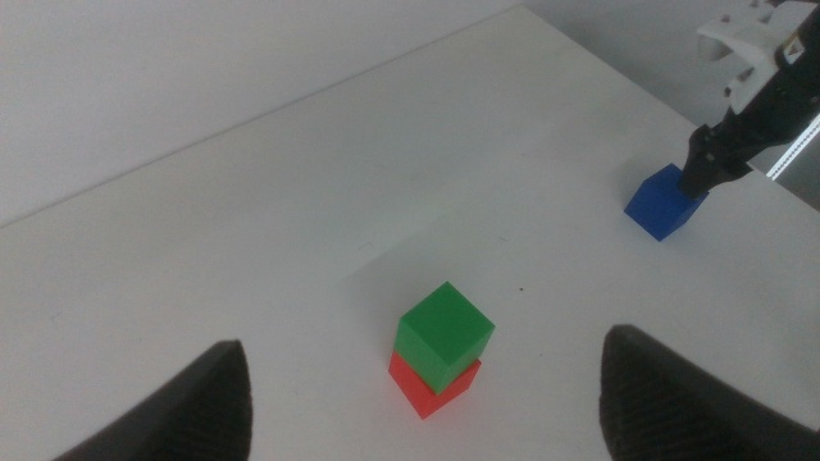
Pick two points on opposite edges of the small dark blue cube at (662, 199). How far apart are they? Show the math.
Actual size ~ 5.8 cm
Endpoints: (642, 183), (687, 220)
Size in pixels = sqrt((687 - 642)**2 + (220 - 183)**2) = 58 px
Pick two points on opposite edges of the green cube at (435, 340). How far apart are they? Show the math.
Actual size ~ 6.5 cm
Endpoints: (410, 365), (473, 306)
Size in pixels = sqrt((473 - 410)**2 + (365 - 306)**2) = 86 px
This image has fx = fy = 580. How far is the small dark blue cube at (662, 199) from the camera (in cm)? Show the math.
Depth = focal length * actual size / size in pixels = 580 * 5.8 / 58 = 58.0 cm
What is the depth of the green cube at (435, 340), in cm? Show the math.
Depth = focal length * actual size / size in pixels = 580 * 6.5 / 86 = 43.8 cm
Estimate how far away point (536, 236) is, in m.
0.60
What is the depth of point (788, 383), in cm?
52.2
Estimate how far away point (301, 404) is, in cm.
46.9
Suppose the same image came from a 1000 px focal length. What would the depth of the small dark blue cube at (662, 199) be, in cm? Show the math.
Depth = focal length * actual size / size in pixels = 1000 * 5.8 / 58 = 100.0 cm
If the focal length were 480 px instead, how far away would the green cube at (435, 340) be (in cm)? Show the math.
Depth = focal length * actual size / size in pixels = 480 * 6.5 / 86 = 36.3 cm
